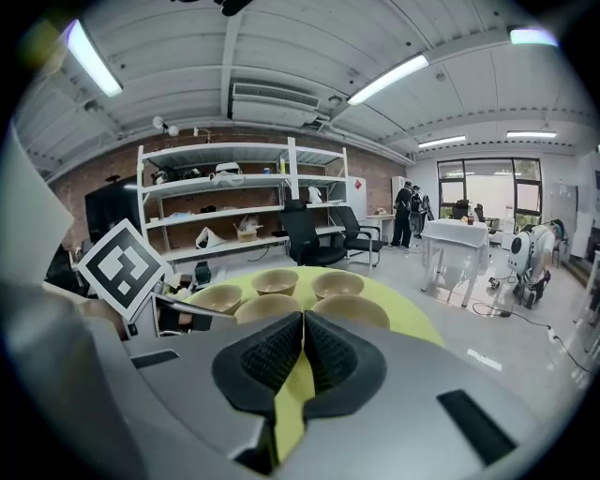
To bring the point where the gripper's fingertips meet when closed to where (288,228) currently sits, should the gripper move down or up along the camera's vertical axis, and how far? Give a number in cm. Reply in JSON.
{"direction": "up", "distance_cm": 21.9}

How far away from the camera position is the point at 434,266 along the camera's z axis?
6.064 ft

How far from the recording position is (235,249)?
2273 millimetres

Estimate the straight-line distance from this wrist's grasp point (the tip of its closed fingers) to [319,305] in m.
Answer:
0.135

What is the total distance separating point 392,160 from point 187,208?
5.690 m

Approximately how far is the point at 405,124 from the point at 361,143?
1226 millimetres

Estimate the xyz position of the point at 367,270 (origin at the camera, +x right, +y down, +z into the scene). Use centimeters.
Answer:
(96.2, 44.1, 207.8)

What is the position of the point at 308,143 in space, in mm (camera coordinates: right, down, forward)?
(82, -2003, 2563)

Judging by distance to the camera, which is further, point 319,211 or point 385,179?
point 385,179

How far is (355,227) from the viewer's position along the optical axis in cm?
205.9

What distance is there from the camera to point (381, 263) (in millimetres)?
2217

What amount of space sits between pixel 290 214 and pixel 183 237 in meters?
1.752

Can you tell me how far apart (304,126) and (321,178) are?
1.278 metres

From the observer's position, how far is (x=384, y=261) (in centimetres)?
231.6

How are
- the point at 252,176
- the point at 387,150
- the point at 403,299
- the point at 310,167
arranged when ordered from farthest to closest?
1. the point at 387,150
2. the point at 310,167
3. the point at 252,176
4. the point at 403,299

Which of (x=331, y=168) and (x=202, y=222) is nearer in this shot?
(x=202, y=222)

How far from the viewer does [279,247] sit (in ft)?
8.668

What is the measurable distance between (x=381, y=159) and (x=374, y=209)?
163.2 centimetres

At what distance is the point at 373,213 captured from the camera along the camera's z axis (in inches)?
146.57

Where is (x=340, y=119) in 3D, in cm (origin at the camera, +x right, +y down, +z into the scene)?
(78.3, -267.5, 248.6)

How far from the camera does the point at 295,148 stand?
6.015ft

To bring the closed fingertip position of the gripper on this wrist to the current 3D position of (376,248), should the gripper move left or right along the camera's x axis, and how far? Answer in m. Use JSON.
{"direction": "right", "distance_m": 0.911}

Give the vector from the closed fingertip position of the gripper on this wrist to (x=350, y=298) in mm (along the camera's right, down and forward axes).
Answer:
(86, 46, 126)

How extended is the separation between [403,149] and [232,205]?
540.2 cm

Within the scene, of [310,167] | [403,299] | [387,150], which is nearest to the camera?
[403,299]

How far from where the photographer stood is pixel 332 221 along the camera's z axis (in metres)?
2.905
